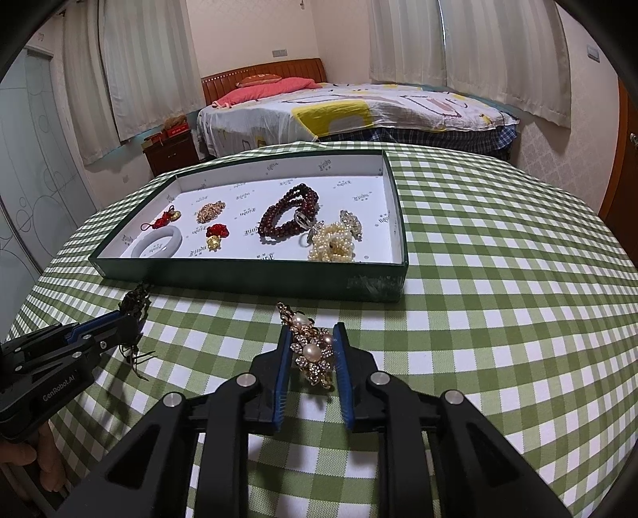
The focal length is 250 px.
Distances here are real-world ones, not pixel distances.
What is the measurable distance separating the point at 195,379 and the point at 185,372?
0.42 inches

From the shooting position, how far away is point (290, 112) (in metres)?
0.49

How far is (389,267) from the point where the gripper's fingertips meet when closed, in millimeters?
58

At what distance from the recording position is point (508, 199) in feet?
0.78

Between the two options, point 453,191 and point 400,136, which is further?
point 400,136

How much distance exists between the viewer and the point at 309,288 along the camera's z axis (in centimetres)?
15.7

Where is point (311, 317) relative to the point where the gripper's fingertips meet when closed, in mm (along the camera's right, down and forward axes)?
(-1, -8, 28)

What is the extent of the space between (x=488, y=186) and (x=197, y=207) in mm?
411

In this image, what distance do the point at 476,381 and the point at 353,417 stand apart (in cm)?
9.3

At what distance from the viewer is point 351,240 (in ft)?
0.62

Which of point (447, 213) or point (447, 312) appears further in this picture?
point (447, 213)

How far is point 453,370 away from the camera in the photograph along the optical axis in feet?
0.38

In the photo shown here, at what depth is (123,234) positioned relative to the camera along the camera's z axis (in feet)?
0.84

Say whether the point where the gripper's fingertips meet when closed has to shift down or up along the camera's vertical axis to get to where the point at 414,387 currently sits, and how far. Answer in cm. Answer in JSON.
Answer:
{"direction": "down", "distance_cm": 2.5}

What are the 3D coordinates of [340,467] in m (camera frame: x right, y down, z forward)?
(0.014, 0.093, 0.089)

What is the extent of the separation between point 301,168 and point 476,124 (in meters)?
1.02

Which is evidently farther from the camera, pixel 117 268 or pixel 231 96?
pixel 231 96

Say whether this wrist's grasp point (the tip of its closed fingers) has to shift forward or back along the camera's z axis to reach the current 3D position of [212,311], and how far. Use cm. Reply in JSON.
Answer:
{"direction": "forward", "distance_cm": 4.1}

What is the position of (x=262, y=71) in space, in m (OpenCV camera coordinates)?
(-0.508, -2.129, 1.878)

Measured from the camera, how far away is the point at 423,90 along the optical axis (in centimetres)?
127.8

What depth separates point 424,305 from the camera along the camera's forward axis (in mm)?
150

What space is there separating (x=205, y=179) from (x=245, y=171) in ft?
0.24

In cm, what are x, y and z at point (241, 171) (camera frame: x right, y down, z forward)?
(-10.2, -15.0, 32.7)

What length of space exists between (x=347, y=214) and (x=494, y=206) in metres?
0.19

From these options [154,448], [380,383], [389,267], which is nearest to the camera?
[154,448]

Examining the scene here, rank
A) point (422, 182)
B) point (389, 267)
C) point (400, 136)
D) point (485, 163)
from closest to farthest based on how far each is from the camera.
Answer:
point (389, 267), point (422, 182), point (485, 163), point (400, 136)

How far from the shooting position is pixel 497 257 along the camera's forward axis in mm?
169
